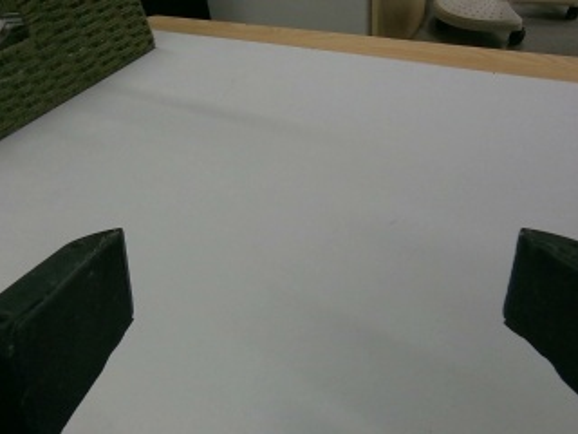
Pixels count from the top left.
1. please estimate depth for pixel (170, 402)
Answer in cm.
19.8 cm
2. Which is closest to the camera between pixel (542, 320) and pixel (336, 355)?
Pixel (542, 320)
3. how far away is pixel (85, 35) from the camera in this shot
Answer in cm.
45.2 cm
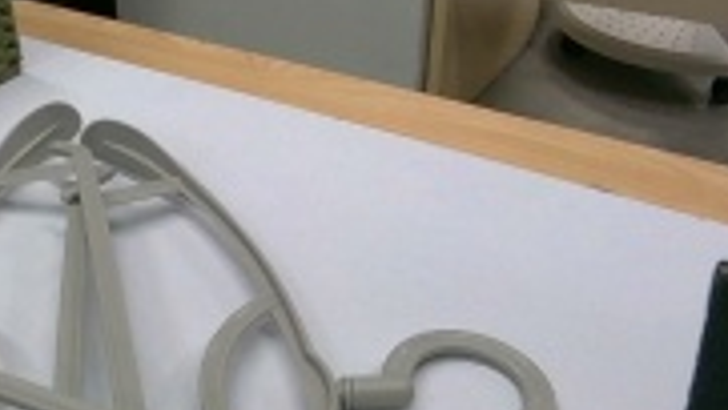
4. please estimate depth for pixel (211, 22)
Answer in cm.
179.6 cm
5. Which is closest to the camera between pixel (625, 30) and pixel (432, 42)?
Pixel (432, 42)
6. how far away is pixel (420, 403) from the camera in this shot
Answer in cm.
34.2 cm
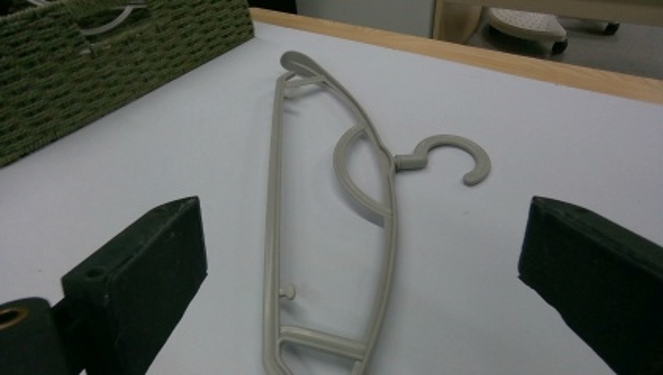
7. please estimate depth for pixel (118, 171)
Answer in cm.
33.2 cm
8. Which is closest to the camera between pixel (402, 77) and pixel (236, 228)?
Pixel (236, 228)
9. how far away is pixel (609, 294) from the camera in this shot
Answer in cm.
6.8 cm
